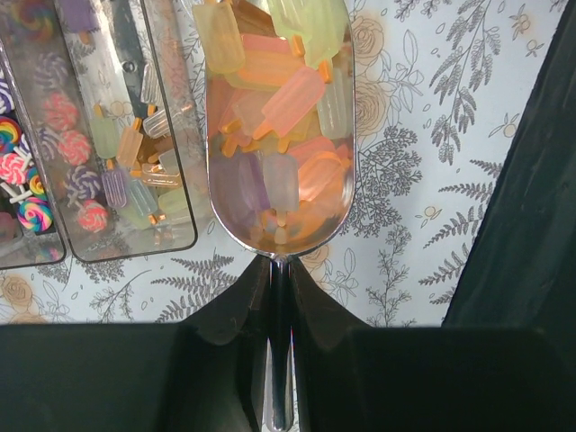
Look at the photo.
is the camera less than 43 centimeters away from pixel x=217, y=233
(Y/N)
Y
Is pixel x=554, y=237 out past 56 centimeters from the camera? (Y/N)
N
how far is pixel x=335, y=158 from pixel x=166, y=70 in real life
approx. 15.2 centimeters
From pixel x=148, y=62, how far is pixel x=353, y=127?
approx. 16.2 centimeters
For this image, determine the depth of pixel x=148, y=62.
approx. 23.3 centimeters
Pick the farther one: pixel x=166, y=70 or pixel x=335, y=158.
pixel x=166, y=70
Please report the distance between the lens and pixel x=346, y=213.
approx. 14.0 centimeters
